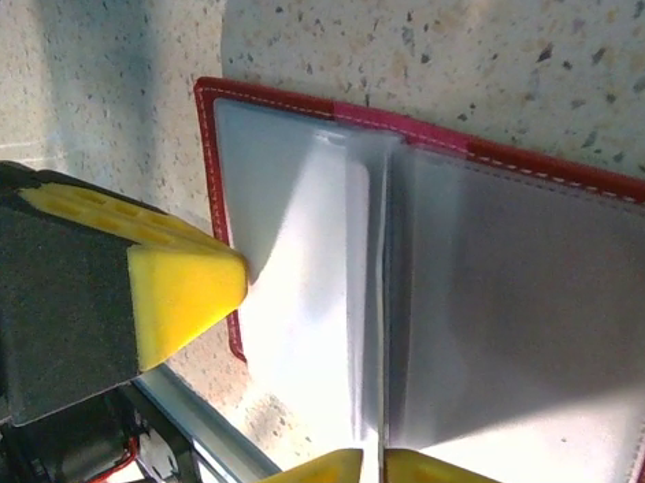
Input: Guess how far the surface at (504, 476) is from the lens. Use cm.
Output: 11.5 centimeters
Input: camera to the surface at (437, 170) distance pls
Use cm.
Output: 10.6 centimeters
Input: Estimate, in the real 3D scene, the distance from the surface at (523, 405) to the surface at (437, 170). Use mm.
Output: 51 millimeters
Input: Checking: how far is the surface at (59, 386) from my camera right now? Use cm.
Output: 14.2 centimeters
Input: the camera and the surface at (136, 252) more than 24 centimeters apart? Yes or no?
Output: no
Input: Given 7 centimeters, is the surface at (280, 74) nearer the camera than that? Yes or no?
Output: no
